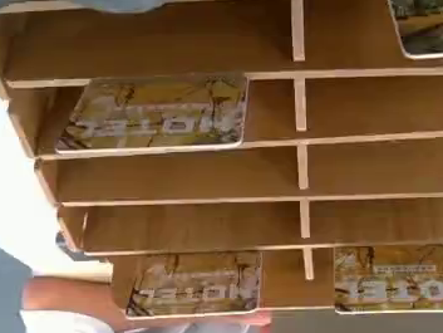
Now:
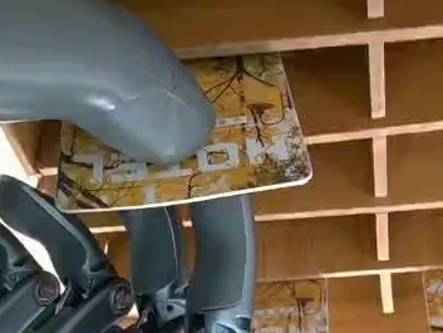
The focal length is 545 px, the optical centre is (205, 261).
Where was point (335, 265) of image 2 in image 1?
[269, 240]
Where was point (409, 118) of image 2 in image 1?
[324, 134]
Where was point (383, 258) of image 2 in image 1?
[305, 236]
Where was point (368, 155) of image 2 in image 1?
[294, 158]
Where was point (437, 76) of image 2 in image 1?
[346, 102]
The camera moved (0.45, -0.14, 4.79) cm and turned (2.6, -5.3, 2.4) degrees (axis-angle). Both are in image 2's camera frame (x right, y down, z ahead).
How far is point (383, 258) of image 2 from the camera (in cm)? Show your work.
Same point in image 1: (305, 236)
Lens distortion: small
Without the rotation = (305, 236) rotated by (-2.6, 5.3, -2.4) degrees = (357, 255)
Parallax in x = 357 − 383 = -26 px
Pixels from centre = 357 − 205 = 152 px
Depth = (focal length × move right − pixels from centre × move ahead) ÷ parallax = (545 × 0.45 − 152 × 4.79) ÷ (-26) = (245.25 − 728.08) ÷ (-26) = -482.83 ÷ (-26) = 18.6 cm
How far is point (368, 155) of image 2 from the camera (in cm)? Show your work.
Same point in image 1: (294, 158)
Lens distortion: small
Without the rotation = (294, 158) rotated by (-2.6, 5.3, -2.4) degrees = (342, 177)
Parallax in x = 342 − 368 = -26 px
Pixels from centre = 342 − 205 = 137 px
Depth = (focal length × move right − pixels from centre × move ahead) ÷ parallax = (545 × 0.45 − 137 × 4.79) ÷ (-26) = (245.25 − 656.23) ÷ (-26) = -410.98 ÷ (-26) = 15.8 cm
